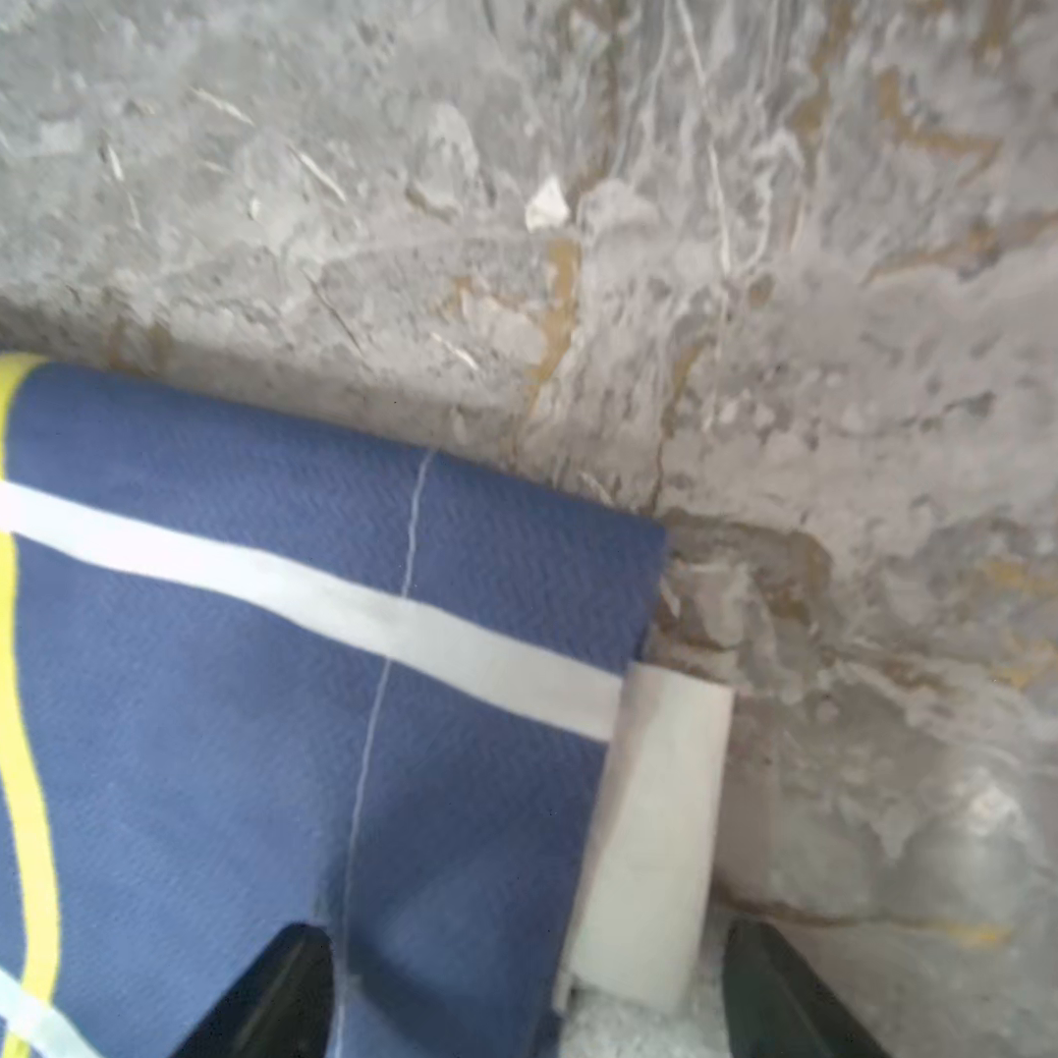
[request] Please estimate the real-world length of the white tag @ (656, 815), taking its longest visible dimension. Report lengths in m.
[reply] Roughly 0.046 meters.
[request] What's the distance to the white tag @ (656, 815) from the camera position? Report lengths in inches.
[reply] That's 3.7 inches.
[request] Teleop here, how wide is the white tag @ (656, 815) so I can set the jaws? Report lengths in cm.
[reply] It measures about 1.8 centimeters.
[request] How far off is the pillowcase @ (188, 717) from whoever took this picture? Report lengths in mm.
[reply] Depth: 104 millimeters.
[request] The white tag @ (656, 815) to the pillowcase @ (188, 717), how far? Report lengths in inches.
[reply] Close to 2.9 inches.
